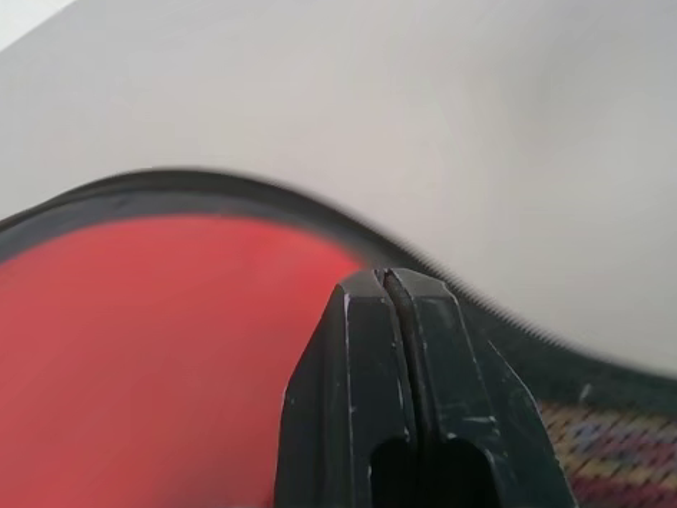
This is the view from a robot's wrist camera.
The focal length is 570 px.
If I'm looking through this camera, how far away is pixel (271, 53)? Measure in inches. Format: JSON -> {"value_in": 13.0}
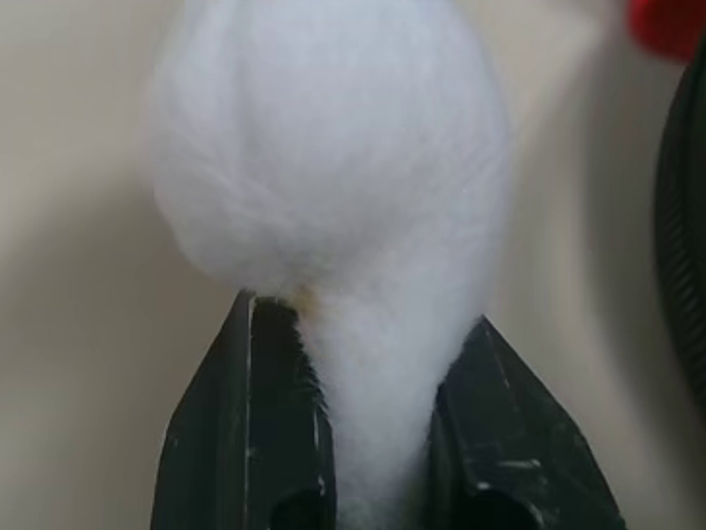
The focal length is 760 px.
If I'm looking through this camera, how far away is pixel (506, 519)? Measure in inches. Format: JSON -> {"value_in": 2.5}
